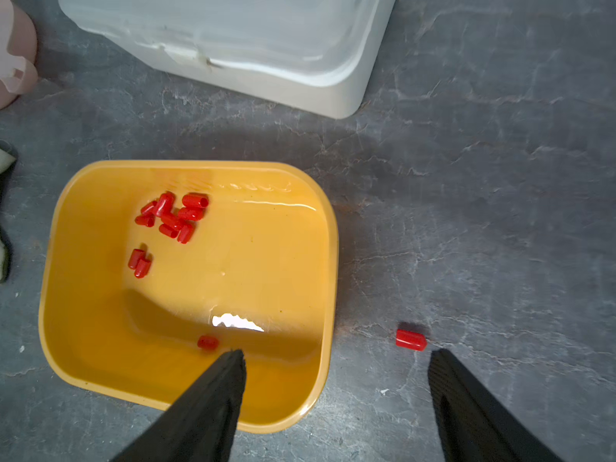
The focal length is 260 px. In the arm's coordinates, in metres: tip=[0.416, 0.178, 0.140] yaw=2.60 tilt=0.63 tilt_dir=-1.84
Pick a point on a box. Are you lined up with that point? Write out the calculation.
Box: pixel (251, 260)
Where the gripper would land if it went straight down: (366, 309)
Offset right in the image ~ -0.106 m
Offset up in the image ~ 0.039 m
Image right, in the arm's axes = (cos(yaw), sin(yaw)) = (cos(2.60), sin(2.60)) = (-0.857, 0.516)
Image up, in the arm's axes = (-sin(yaw), cos(yaw)) = (-0.516, -0.857)
Move = offset right * image right + offset up * image up = -0.106 * (-0.857, 0.516) + 0.039 * (-0.516, -0.857) = (0.071, -0.088) m
Target = tip + move = (0.416, 0.178) + (0.071, -0.088) = (0.487, 0.090) m
Length of the move = sqrt(0.071**2 + (-0.088)**2) = 0.113 m
Lined up (within 0.02 m)? 0.113 >= 0.02, so no
